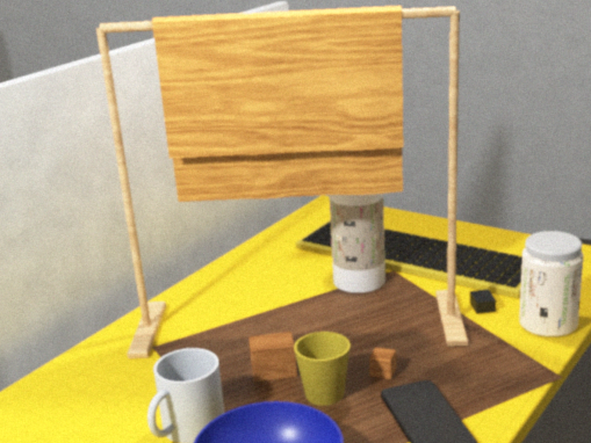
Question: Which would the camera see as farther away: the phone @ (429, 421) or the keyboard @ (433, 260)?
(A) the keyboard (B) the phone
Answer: (A)

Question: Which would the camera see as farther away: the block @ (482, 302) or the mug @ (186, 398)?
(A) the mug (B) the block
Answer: (B)

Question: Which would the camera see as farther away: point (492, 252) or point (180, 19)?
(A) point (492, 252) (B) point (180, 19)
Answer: (A)

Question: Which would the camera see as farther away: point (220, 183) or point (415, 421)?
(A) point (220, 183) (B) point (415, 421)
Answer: (A)

